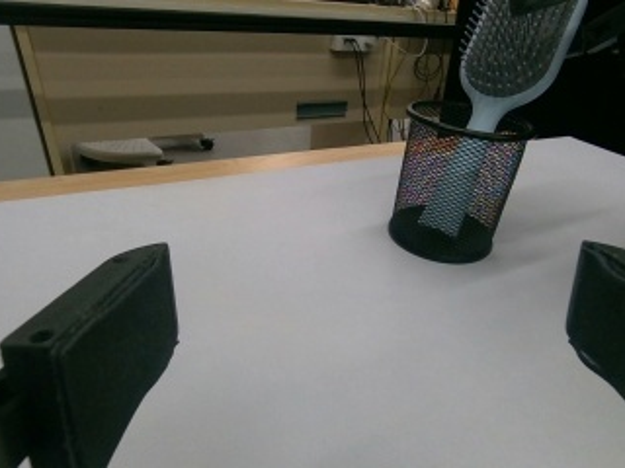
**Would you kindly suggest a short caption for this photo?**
Robot gripper facing a tabletop item

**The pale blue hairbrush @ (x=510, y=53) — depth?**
29.5 centimetres

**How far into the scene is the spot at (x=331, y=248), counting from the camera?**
31.2 centimetres

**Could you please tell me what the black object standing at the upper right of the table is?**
A mesh pen holder

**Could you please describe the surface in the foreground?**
A plain, whitish tabletop

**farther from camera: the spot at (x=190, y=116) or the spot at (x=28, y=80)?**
the spot at (x=190, y=116)

